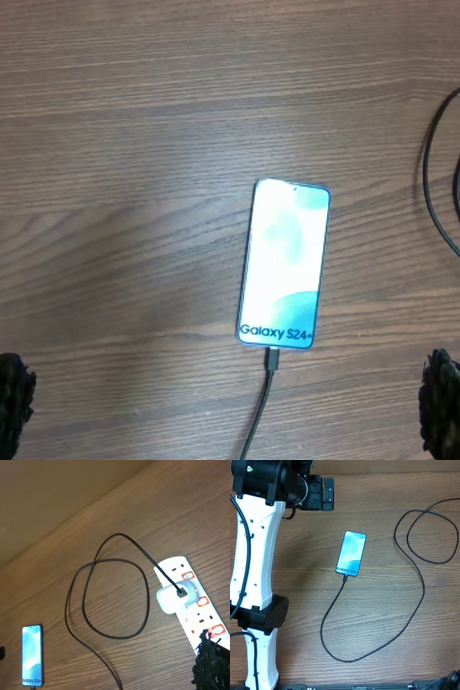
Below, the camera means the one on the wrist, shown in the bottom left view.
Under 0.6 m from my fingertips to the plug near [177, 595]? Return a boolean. true
